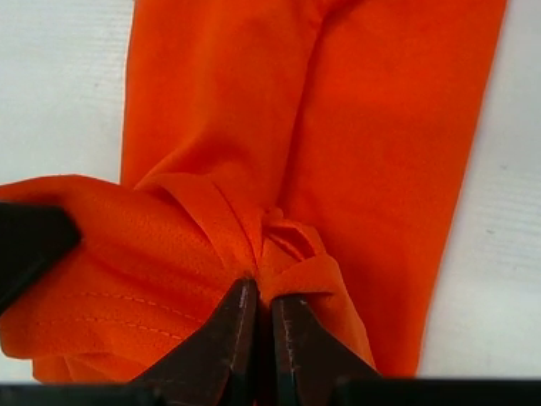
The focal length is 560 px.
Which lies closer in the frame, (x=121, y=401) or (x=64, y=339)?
(x=121, y=401)

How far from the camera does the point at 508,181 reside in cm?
21.8

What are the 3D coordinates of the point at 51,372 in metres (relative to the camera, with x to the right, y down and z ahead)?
(-0.068, 0.053, 0.172)

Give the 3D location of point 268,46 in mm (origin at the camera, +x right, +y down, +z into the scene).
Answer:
(-1, -61, 222)

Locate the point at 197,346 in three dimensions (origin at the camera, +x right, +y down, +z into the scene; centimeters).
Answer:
(-1.3, 2.5, 9.6)

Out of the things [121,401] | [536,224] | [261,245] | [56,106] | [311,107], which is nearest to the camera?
[121,401]

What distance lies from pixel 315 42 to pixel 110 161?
0.11m

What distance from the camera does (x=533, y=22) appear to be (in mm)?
217

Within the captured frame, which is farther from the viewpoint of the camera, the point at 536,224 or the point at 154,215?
the point at 536,224

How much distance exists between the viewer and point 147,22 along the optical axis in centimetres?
24.0

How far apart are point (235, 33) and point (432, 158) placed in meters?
0.09

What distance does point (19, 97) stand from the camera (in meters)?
0.28

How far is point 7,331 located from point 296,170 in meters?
0.13

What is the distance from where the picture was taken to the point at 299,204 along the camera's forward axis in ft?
0.78

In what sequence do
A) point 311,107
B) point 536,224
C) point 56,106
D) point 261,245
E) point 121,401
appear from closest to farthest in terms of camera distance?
point 121,401
point 261,245
point 536,224
point 311,107
point 56,106

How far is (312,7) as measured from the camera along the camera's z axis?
0.23 m

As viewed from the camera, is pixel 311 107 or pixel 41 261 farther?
pixel 311 107

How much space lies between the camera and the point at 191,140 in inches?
8.74

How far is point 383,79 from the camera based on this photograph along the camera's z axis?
22.8 centimetres

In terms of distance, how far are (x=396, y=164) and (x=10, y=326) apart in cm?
15.1

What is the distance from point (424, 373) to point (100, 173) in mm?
170

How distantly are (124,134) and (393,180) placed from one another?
120 mm

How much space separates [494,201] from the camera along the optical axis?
219 millimetres
